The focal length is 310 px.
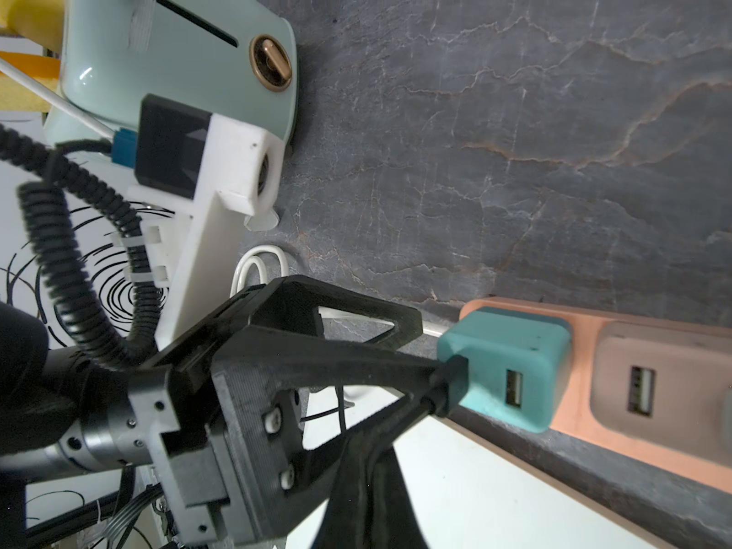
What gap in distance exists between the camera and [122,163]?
12.4cm

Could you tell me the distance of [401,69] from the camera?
228mm

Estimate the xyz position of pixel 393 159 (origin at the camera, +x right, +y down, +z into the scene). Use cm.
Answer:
(2.1, -8.0, 23.0)

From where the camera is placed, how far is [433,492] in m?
0.187

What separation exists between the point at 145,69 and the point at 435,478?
0.306 metres

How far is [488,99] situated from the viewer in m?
0.186

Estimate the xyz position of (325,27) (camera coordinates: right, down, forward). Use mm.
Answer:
(-37, -214, 284)

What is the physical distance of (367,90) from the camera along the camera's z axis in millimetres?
249

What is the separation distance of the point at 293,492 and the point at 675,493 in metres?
0.160

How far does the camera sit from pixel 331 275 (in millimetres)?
270

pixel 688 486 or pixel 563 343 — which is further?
pixel 688 486

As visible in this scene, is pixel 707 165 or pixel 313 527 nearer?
pixel 707 165

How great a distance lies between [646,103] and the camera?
14.0 centimetres

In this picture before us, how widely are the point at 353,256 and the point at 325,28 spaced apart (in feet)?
0.666

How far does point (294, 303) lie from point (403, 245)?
0.092 meters

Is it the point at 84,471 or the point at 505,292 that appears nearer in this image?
the point at 84,471

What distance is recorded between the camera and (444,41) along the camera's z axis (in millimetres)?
207

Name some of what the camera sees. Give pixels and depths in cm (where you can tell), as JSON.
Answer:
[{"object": "teal cube charger", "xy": [503, 367], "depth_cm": 11.0}, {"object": "peach plastic power strip", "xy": [679, 451]}]
